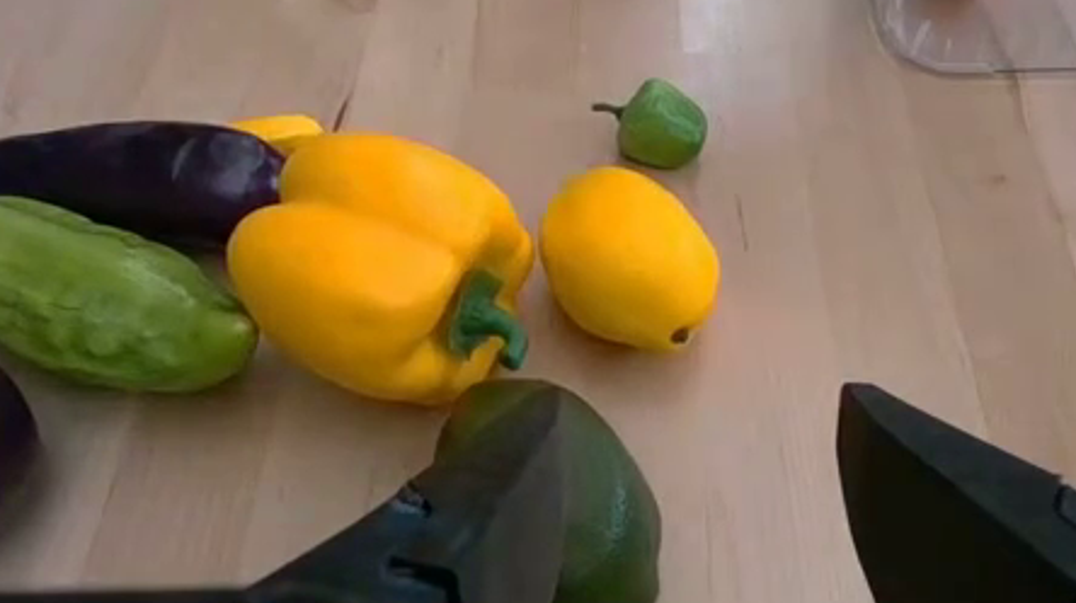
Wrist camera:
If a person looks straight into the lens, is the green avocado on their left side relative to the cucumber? Yes.
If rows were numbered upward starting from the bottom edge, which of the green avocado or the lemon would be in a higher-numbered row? The lemon.
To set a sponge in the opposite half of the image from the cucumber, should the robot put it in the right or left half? Right.
